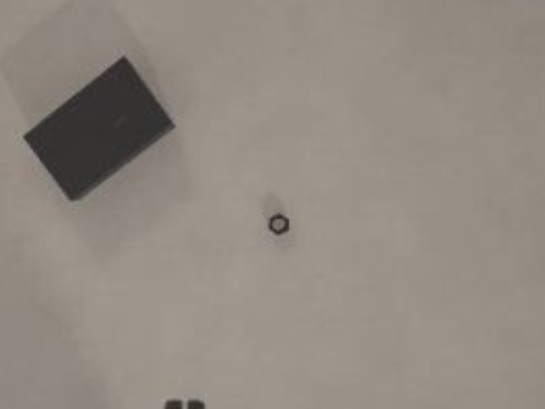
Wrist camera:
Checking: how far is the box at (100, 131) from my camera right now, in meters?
0.330 m.
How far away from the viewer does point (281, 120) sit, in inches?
14.3 in.
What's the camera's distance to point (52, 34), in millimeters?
346 mm.
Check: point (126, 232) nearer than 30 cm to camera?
No.
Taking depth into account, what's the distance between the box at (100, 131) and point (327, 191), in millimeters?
156 mm.
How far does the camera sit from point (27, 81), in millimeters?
346 mm.
